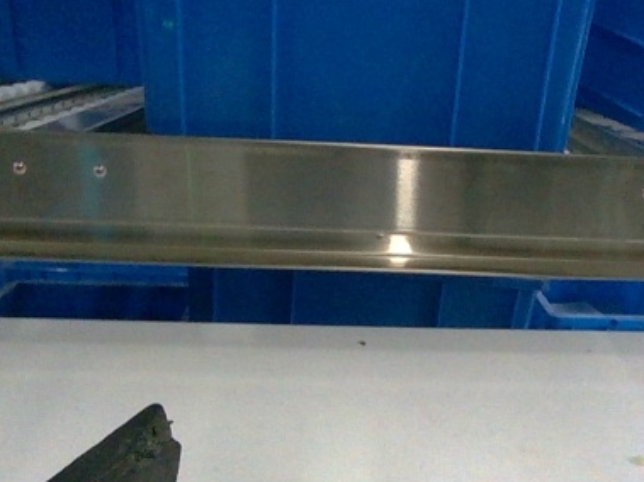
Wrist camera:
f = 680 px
Q1. How far does the camera sit from the surface at (282, 431)?
A1. The surface at (282, 431) appears at a camera distance of 19 in.

Q2. What's the as-the-crow-flies distance from the surface at (410, 2) to the surface at (478, 179)?
A2. From the surface at (410, 2) to the surface at (478, 179) it is 5 in.

Q3. Is the surface at (627, 389) less than 50 in away from where the picture was taken? Write 1 for yes and 0 for no.
A3. 1

Q4. what is distance of the surface at (410, 2) to the camera
A4. The surface at (410, 2) has a depth from the camera of 19 in.

Q5. In the actual world, the surface at (508, 121) is how far from the surface at (282, 431)?
A5. The straight-line distance between the surface at (508, 121) and the surface at (282, 431) is 11 in.

Q6. Does the surface at (508, 121) lie beyond 33 in of the camera? Write 1 for yes and 0 for no.
A6. 0

